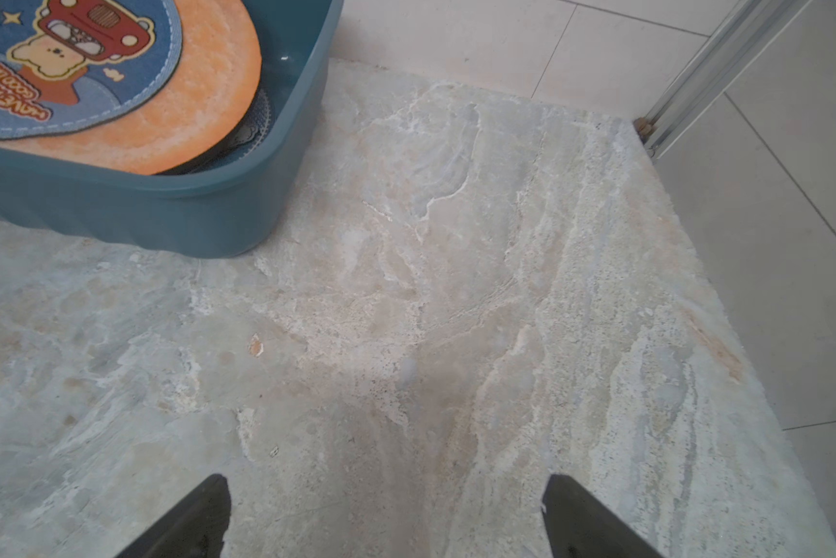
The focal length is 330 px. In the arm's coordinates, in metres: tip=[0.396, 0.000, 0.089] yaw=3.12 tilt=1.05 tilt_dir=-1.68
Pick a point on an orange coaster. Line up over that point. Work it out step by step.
Orange coaster: pixel (153, 139)
Where the gripper would land: (365, 500)
Error right in the picture ≈ -0.147 m
Error up in the picture ≈ 0.181 m
Picture right, in the arm's axes = (cos(yaw), sin(yaw)) = (cos(3.12), sin(3.12)) = (-1.000, 0.022)
Picture up, in the arm's axes = (-sin(yaw), cos(yaw)) = (-0.022, -1.000)
Move = error right × picture right + error up × picture up = -0.147 × (-1.000, 0.022) + 0.181 × (-0.022, -1.000) = (0.143, -0.184) m
Target = tip + move = (0.396, 0.000) + (0.143, -0.184) = (0.539, -0.184) m
Distance to move = √(0.143² + (-0.184)²) = 0.233 m
Lined up before moving (within 0.02 m)? 0.233 ≥ 0.02, so no
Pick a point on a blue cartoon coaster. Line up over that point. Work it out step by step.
Blue cartoon coaster: pixel (46, 65)
Where the gripper would land: (365, 500)
Error right in the picture ≈ -0.217 m
Error up in the picture ≈ 0.216 m
Picture right, in the arm's axes = (cos(yaw), sin(yaw)) = (cos(3.12), sin(3.12)) = (-1.000, 0.022)
Picture up, in the arm's axes = (-sin(yaw), cos(yaw)) = (-0.022, -1.000)
Move = error right × picture right + error up × picture up = -0.217 × (-1.000, 0.022) + 0.216 × (-0.022, -1.000) = (0.212, -0.221) m
Target = tip + move = (0.396, 0.000) + (0.212, -0.221) = (0.608, -0.221) m
Distance to move = √(0.212² + (-0.221)²) = 0.306 m
Lined up before moving (within 0.02 m)? 0.306 ≥ 0.02, so no
